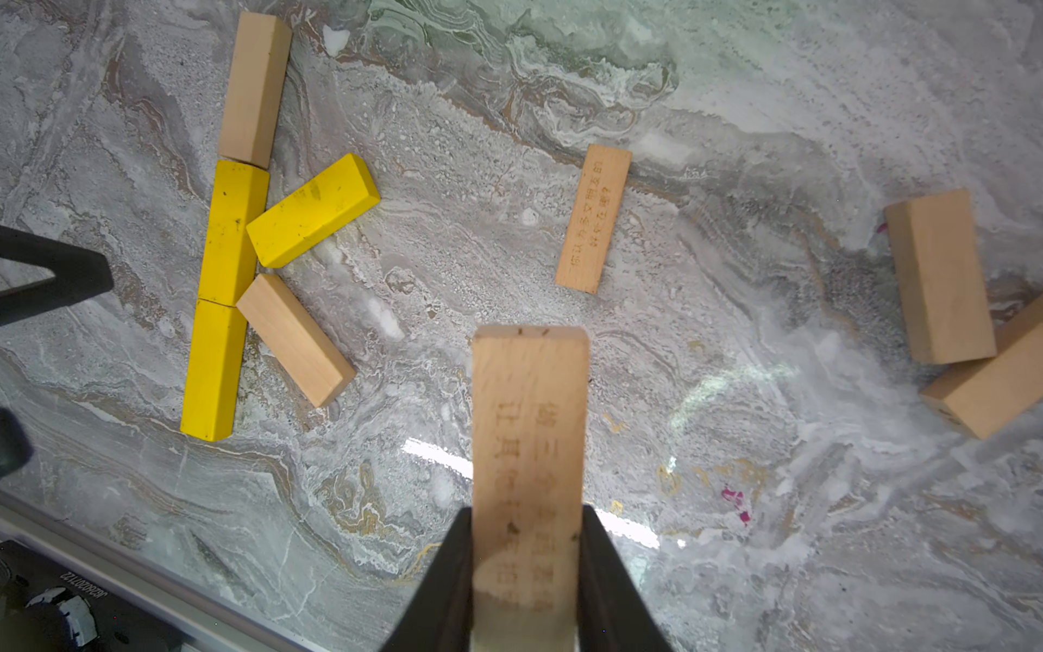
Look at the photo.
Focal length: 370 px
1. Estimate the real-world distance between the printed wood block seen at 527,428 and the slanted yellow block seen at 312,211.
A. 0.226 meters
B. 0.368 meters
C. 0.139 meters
A
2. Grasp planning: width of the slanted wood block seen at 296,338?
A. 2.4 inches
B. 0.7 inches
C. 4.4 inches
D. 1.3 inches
D
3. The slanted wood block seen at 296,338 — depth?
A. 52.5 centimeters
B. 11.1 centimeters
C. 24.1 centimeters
C
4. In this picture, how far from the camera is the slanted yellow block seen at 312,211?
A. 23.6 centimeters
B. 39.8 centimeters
A
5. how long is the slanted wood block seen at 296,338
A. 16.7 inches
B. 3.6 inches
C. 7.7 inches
B
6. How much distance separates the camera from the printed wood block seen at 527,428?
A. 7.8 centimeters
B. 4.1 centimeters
A
